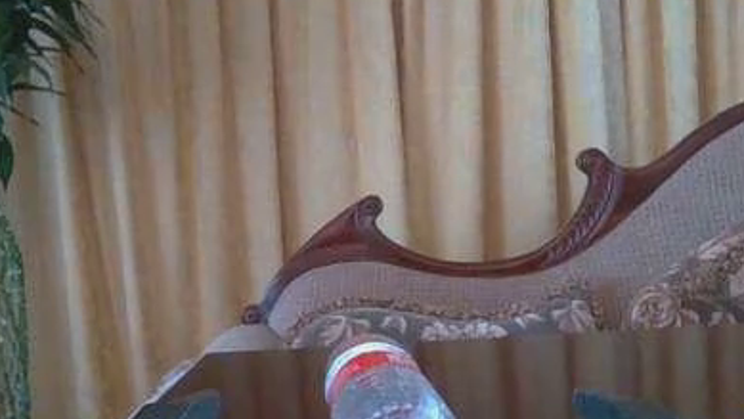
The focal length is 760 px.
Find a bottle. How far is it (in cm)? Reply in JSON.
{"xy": [389, 404], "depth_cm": 40.2}
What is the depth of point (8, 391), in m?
1.930
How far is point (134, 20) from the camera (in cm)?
241.9
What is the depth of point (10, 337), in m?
1.905
